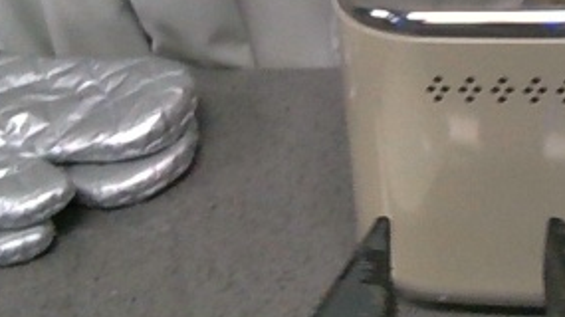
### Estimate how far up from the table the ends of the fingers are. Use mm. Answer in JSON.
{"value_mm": 258}

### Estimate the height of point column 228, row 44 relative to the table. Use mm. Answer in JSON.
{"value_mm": 23}

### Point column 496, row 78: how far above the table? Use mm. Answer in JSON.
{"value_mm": 151}

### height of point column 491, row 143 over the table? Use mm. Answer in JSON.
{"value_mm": 118}

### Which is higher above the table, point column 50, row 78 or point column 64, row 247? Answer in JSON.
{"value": "point column 50, row 78"}

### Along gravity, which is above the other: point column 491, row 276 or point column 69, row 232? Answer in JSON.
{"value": "point column 491, row 276"}

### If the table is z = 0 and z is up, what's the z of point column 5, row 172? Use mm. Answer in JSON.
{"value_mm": 38}

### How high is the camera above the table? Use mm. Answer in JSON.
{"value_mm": 330}

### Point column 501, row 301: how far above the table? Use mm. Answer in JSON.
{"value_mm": 16}

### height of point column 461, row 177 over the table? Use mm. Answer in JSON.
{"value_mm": 97}

